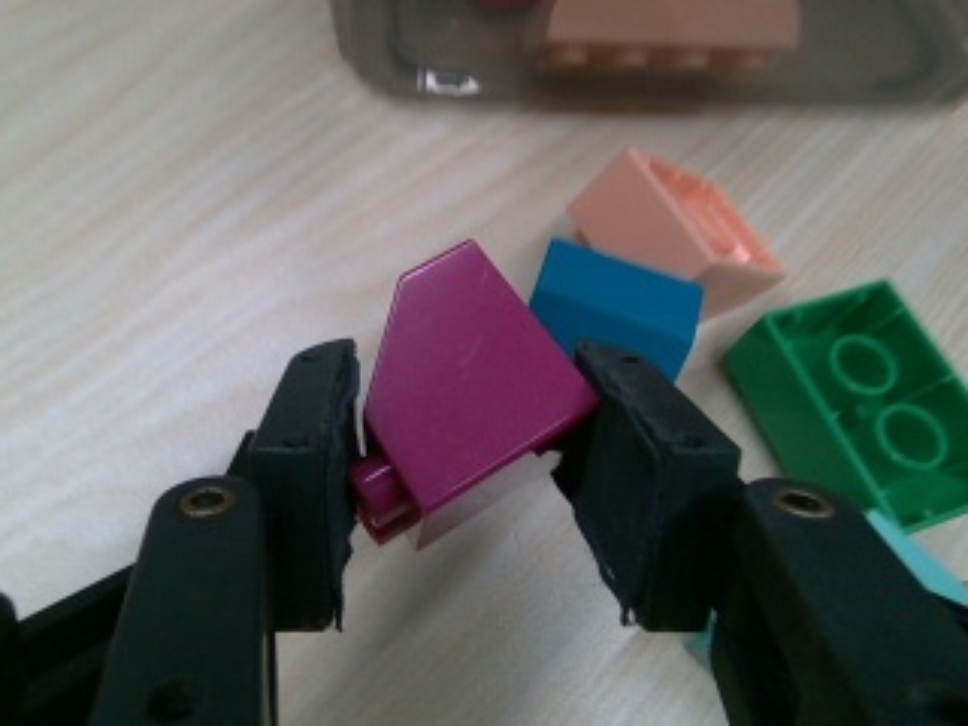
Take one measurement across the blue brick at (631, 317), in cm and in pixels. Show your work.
True size ~ 3.2 cm
Opposite edges: (537, 286), (695, 339)
Size in pixels = sqrt((695 - 537)**2 + (339 - 286)**2) = 167 px
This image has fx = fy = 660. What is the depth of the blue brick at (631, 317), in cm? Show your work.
Distance = focal length * true size / size in pixels = 660 * 3.2 / 167 = 12.6 cm
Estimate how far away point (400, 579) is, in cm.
13.4
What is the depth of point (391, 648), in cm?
12.8
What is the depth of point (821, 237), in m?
0.174
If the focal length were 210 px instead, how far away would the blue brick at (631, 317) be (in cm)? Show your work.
Distance = focal length * true size / size in pixels = 210 * 3.2 / 167 = 4.0 cm
